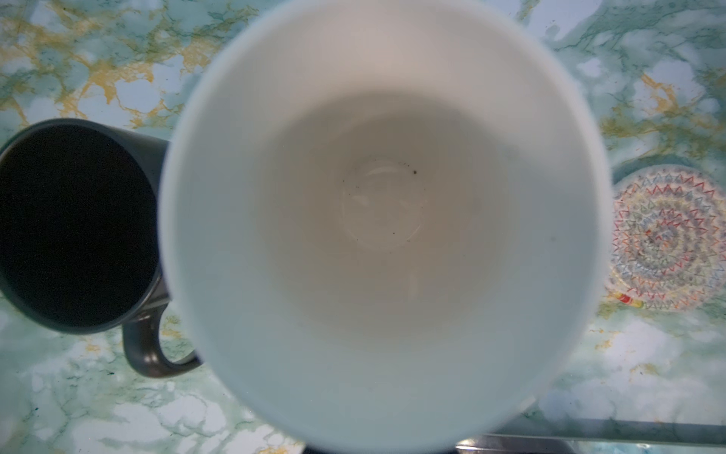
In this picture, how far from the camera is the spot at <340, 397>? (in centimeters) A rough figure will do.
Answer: 6 cm.
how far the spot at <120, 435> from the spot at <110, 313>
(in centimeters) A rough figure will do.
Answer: 22 cm.
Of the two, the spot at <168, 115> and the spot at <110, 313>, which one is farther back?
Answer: The spot at <168, 115>.
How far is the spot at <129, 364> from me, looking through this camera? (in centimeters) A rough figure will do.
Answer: 12 cm.
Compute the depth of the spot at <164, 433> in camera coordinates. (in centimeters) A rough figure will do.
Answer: 22 cm.
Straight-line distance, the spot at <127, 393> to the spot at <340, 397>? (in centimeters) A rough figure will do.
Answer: 28 cm.
